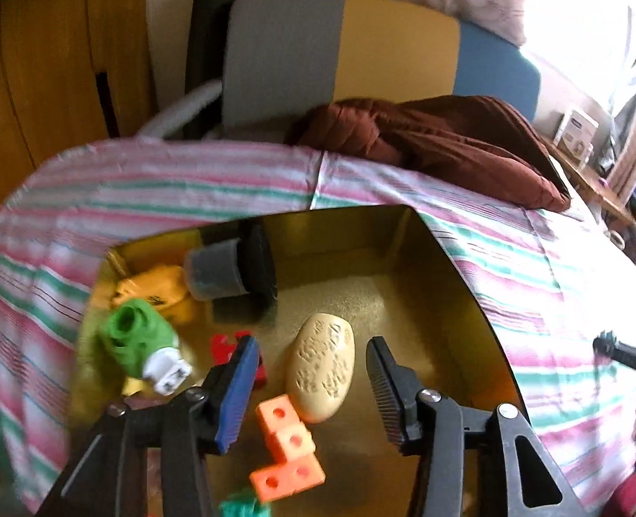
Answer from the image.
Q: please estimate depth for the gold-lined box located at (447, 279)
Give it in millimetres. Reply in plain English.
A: It's 196 mm away.
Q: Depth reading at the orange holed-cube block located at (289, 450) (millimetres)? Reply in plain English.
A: The orange holed-cube block located at (289, 450) sits about 127 mm away.
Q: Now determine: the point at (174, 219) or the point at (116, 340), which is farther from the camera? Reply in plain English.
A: I think the point at (174, 219).
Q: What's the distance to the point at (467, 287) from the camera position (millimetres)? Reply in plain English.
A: About 174 mm from the camera.
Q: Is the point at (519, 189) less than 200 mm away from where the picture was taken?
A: Nope
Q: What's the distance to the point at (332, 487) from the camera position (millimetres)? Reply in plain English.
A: Roughly 130 mm from the viewpoint.
